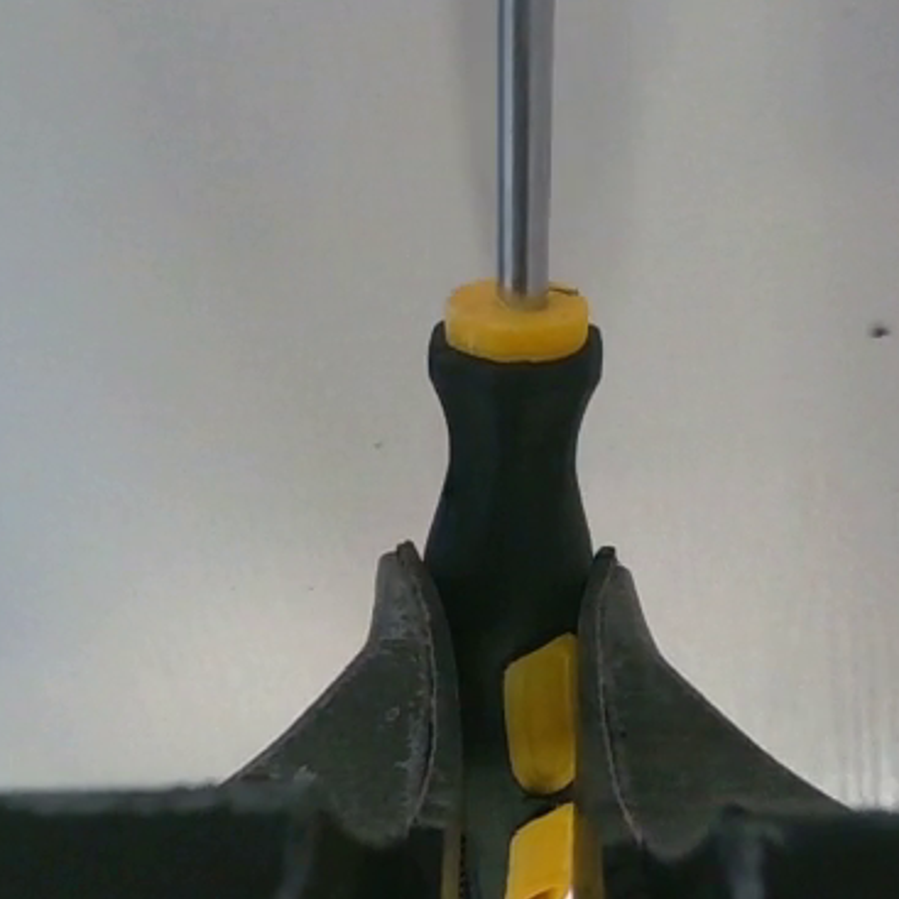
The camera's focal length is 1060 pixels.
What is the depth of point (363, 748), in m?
0.082
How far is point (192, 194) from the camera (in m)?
0.204
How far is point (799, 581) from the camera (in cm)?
22.0
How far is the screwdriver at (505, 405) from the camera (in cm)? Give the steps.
Real size ~ 1.7 cm
Endpoints: (443, 404), (585, 408)
Size in pixels = sqrt((585 - 443)**2 + (408 - 404)**2) = 142 px
Distance = focal length * real size / size in pixels = 1060 * 1.7 / 142 = 12.7 cm
